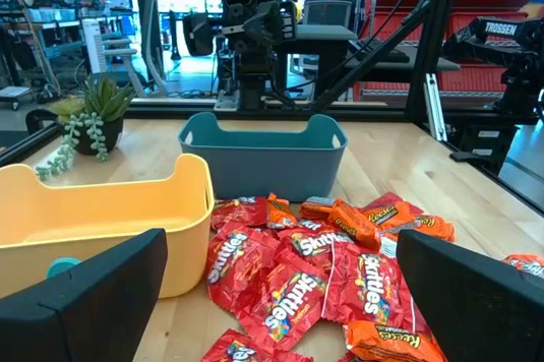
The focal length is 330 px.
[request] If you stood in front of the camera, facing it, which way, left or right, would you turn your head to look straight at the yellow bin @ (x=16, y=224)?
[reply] right
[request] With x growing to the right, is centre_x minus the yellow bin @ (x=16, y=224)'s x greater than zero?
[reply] yes
